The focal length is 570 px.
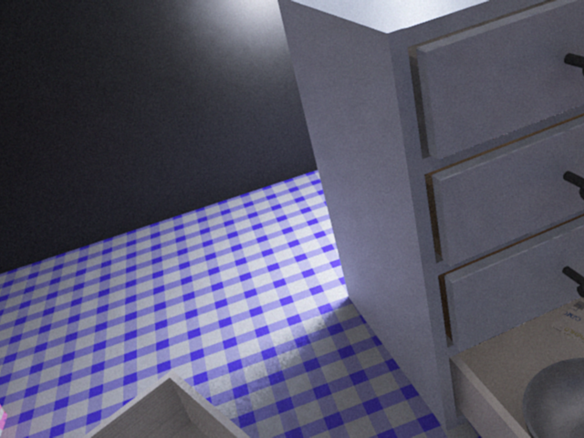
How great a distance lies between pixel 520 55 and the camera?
39.2 centimetres

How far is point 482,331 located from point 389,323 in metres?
0.139

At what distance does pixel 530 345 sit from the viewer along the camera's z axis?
61.2 centimetres

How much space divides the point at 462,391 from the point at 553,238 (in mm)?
172

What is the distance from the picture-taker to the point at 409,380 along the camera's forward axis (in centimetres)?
63.2

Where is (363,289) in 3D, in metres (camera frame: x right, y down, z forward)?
(0.086, 0.084, 0.681)

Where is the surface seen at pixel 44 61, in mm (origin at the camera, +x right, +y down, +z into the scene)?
(-393, -250, 924)

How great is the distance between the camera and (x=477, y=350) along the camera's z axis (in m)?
0.623

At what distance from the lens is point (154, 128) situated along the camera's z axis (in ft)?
3.323

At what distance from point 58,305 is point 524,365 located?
0.705 meters

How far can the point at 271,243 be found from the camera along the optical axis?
0.940m

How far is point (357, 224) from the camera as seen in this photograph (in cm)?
60.2

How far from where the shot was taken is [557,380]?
0.530 m

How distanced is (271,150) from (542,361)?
0.641 metres

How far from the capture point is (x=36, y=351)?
2.763 feet

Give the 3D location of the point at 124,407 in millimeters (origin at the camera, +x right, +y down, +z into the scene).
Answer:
(-172, 194, 598)

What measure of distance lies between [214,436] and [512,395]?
0.307 m
